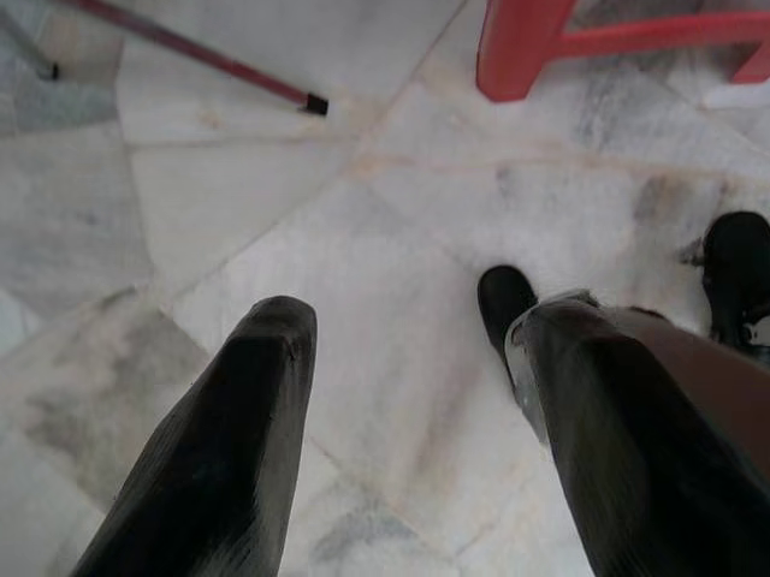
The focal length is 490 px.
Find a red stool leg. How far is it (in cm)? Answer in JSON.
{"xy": [522, 29], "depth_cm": 45.6}
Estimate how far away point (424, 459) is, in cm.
64.8
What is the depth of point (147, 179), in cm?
68.5
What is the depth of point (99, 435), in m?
0.724
